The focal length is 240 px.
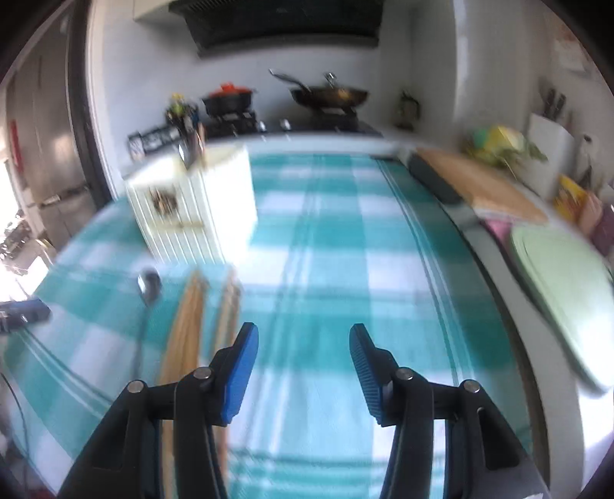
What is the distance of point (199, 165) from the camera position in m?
0.31

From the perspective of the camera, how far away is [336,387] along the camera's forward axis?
0.579ft

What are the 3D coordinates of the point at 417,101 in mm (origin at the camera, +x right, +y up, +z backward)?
(525, 747, -791)

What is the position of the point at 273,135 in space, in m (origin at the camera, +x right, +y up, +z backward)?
(-0.094, 0.416, -0.670)

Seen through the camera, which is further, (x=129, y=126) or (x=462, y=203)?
(x=129, y=126)

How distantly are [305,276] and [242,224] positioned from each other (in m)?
0.11

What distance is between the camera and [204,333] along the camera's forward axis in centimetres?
21.9

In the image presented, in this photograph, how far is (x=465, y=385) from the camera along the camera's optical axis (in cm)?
6.1

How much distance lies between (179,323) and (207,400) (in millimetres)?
189

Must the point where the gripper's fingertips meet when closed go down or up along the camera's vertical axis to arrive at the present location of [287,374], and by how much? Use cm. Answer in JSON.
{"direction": "down", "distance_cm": 5.8}

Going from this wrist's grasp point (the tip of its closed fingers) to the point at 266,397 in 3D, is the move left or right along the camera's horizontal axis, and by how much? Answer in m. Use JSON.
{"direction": "left", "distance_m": 0.031}

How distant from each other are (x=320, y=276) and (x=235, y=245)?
11.6cm

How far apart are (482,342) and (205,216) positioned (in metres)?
0.34

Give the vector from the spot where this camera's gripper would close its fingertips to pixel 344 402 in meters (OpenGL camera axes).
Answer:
(0.032, -0.075, -0.037)

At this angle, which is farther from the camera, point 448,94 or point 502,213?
point 448,94

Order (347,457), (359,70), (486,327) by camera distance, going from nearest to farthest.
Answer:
(347,457) < (486,327) < (359,70)

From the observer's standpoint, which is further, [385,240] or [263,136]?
[263,136]

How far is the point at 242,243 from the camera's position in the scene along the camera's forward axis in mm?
311

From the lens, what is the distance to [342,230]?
0.35 m

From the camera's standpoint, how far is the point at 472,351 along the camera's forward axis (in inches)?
7.23

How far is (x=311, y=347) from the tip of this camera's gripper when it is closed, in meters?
0.09

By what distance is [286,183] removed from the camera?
492 mm

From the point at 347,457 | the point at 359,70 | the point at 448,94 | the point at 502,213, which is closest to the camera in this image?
the point at 347,457

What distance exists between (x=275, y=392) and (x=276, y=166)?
0.55 meters

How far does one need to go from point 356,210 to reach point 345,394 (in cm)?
30.3

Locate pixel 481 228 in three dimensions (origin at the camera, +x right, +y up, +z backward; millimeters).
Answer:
(242, 50, -250)

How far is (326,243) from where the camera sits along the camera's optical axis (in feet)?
1.06
